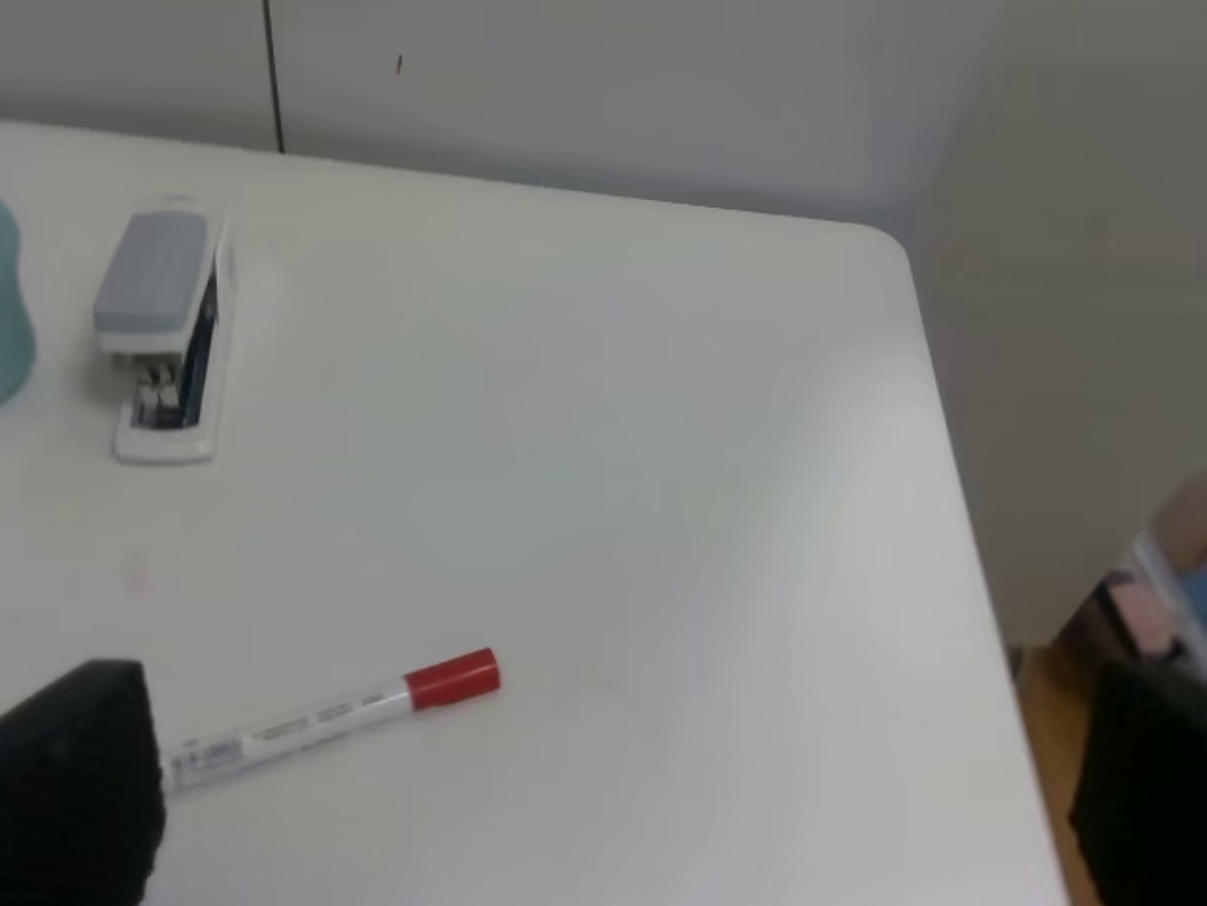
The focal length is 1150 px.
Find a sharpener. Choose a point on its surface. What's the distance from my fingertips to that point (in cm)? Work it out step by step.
Where the fingertips would meet: at (631, 740), depth ≈ 12.0 cm
Sharpener: at (10, 304), depth ≈ 53.4 cm
Forward = object depth - fingertip depth = 53.4 - 12.0 = 41.4 cm
Right of the fingertips ≈ -27.7 cm
Down from the fingertips ≈ -9.9 cm
Distance = √(forward² + right² + down²) = √(41.4² + (-27.7)² + (-9.9)²) = 50.8 cm
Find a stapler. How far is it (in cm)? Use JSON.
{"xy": [166, 331], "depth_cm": 51.0}
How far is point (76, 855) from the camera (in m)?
0.100
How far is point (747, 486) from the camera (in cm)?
57.3
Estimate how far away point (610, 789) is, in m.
0.455
